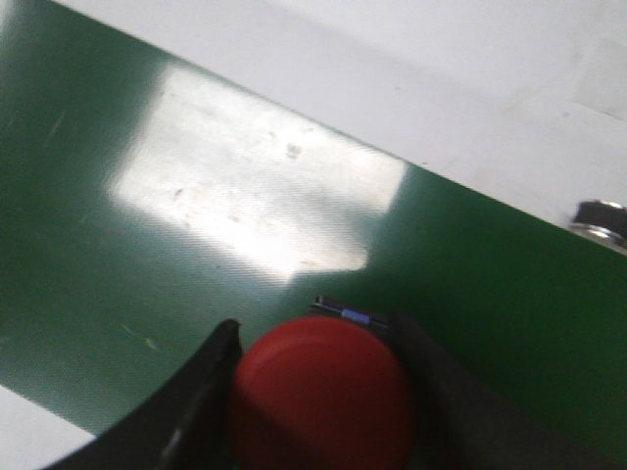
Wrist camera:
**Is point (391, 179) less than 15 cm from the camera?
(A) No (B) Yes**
(A) No

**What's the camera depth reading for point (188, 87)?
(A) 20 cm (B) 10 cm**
(A) 20 cm

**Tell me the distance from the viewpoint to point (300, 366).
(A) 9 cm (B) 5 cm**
(A) 9 cm

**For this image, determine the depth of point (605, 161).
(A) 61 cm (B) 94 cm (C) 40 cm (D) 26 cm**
(D) 26 cm

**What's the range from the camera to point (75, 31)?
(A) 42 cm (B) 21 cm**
(B) 21 cm

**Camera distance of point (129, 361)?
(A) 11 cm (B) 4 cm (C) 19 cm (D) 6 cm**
(C) 19 cm

